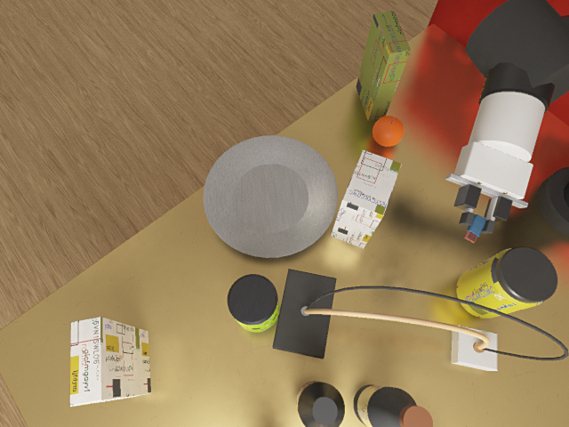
Work out how far the can located at (253, 302) is from the camera's viewpoint.
=> 56.7 centimeters.
Which is at less depth: the plug located at (475, 229) or the box located at (365, 198)?
=> The plug.
How far is point (283, 221) from me, looking through this camera?
=> 72.7 centimeters.
From where the camera is, is point (134, 340) the more distant one compared to point (383, 91)?
=> Nope.
How far back from the lens is point (388, 33)?
=> 65.9 centimeters.
